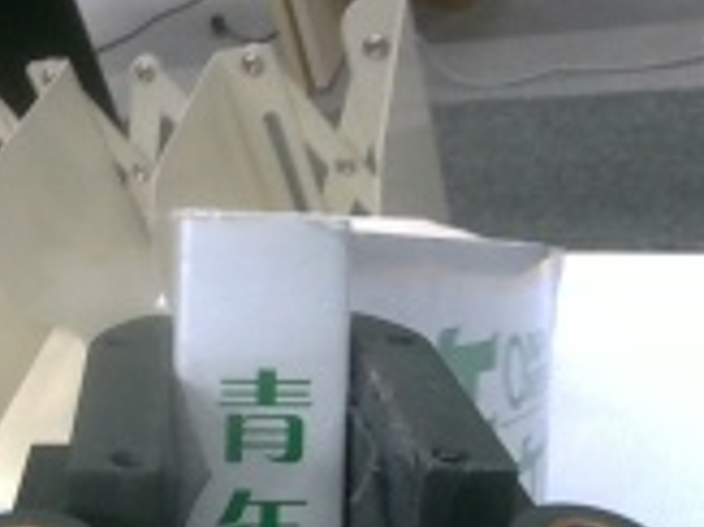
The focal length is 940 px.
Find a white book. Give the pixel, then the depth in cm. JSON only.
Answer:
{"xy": [256, 460], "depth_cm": 9.5}

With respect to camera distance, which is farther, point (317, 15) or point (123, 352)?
point (317, 15)

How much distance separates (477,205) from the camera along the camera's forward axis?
5.056 feet

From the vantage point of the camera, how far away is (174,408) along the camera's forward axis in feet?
0.31

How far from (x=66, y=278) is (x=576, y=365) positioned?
0.727ft

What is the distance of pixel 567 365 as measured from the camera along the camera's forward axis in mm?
419

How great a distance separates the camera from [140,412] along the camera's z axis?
85 millimetres

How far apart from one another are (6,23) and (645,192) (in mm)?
1009

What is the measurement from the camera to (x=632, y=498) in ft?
1.21

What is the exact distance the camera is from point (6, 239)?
361mm

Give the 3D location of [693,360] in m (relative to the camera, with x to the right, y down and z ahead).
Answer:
(0.134, 0.040, 0.410)

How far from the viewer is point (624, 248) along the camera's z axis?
4.618 ft

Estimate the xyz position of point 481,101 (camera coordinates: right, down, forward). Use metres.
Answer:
(0.215, -0.280, 1.740)

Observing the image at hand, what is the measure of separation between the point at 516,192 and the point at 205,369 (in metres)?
1.48

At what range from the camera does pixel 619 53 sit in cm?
175.6

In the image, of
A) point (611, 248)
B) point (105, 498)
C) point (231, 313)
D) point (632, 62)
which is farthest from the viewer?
point (632, 62)

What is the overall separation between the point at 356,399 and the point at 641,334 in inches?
13.58

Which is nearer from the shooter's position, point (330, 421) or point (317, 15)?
point (330, 421)
